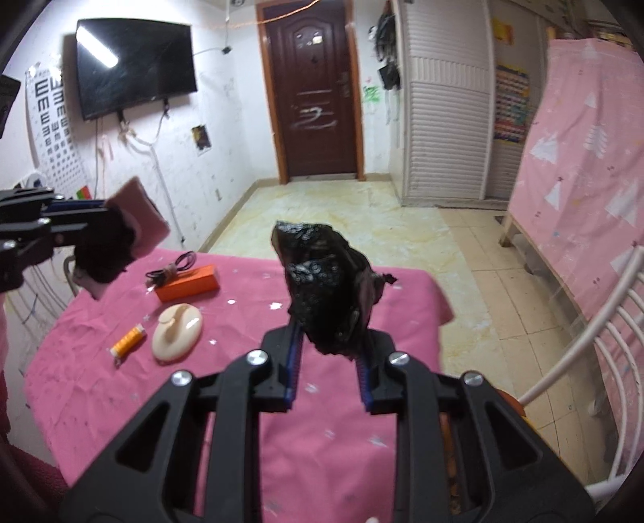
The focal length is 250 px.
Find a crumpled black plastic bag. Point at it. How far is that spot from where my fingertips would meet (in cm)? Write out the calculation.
Where the fingertips would meet: at (328, 322), depth ≈ 12.9 cm
Crumpled black plastic bag: at (322, 281), depth ≈ 9.5 cm
Forward = object depth - fingertip depth = 9.5 - 12.9 = -3.4 cm
Right of the fingertips ≈ -0.3 cm
Down from the fingertips ≈ -2.6 cm
Distance = √(forward² + right² + down²) = √((-3.4)² + (-0.3)² + (-2.6)²) = 4.3 cm
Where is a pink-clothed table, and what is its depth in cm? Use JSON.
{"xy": [330, 442], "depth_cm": 14.5}
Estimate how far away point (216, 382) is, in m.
0.07
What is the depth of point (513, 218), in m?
1.26
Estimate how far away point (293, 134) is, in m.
2.29
